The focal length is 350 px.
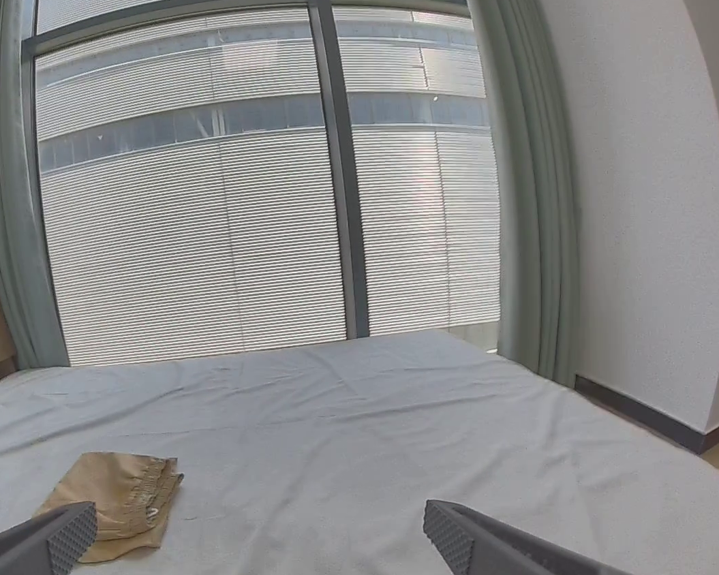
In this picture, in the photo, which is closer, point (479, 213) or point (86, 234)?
point (86, 234)

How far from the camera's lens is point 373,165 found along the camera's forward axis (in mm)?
1558

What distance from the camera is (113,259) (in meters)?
1.299

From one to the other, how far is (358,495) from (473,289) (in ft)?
4.363

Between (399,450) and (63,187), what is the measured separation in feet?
5.589

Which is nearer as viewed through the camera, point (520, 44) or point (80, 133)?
point (80, 133)

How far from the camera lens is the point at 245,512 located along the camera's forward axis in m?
0.463

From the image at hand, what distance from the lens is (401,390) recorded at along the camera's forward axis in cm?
95.8

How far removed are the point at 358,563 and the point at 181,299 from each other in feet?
4.341

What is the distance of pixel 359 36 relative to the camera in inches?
60.31

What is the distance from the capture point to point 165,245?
1.370 m

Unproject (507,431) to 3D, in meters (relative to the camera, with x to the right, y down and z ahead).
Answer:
(0.324, 0.290, 0.713)

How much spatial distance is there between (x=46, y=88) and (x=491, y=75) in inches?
83.00

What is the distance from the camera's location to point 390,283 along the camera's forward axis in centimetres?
160.0

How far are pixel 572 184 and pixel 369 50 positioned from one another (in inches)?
44.59

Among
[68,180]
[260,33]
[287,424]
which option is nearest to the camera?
[287,424]

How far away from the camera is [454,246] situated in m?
1.670

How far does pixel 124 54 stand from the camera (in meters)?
1.266

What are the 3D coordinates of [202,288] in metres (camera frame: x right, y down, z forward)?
(-0.670, -0.005, 1.426)

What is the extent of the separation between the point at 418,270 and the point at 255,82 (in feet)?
3.670

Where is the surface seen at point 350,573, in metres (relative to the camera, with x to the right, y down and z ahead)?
(0.010, 0.348, 0.361)

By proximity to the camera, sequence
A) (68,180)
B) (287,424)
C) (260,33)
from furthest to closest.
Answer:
1. (260,33)
2. (68,180)
3. (287,424)

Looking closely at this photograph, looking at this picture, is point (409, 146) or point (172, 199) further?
point (409, 146)
